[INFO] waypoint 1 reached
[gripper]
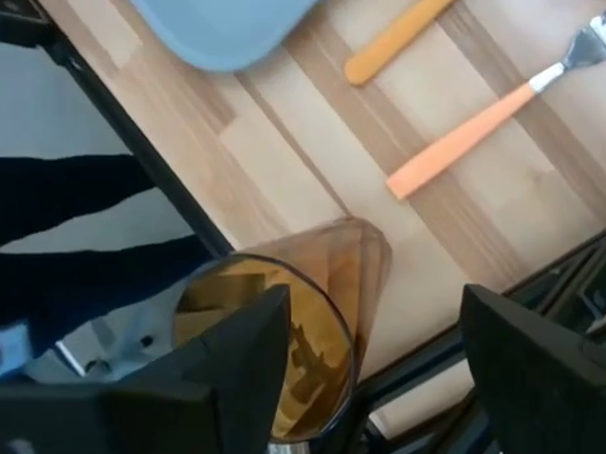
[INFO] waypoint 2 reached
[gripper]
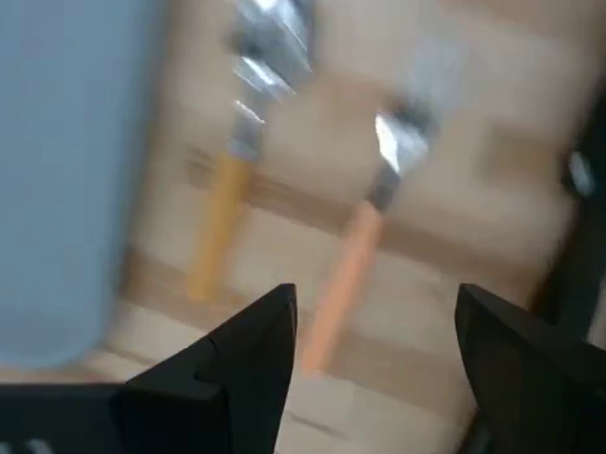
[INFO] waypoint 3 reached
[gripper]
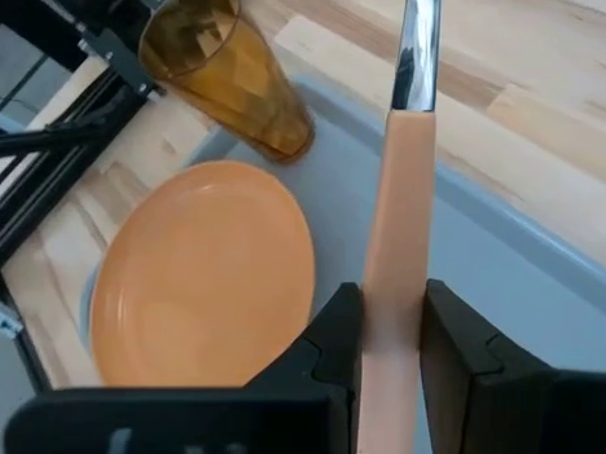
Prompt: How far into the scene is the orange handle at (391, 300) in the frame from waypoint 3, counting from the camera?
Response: Roughly 9.6 centimetres.

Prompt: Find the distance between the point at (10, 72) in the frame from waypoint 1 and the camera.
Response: It's 147.8 centimetres away.

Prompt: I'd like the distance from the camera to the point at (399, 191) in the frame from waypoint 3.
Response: It's about 9.7 centimetres away.

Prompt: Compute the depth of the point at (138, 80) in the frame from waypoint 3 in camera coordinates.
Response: Somewhere near 55.8 centimetres.

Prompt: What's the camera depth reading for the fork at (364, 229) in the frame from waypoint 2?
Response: It's 24.2 centimetres away.

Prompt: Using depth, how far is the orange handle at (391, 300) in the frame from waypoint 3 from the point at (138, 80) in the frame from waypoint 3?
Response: Just about 55.6 centimetres.

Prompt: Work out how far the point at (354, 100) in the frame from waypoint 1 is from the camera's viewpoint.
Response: Somewhere near 30.2 centimetres.

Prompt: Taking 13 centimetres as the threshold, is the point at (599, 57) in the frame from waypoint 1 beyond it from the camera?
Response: yes

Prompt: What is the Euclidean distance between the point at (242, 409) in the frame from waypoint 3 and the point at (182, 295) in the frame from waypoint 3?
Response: Approximately 41.7 centimetres.

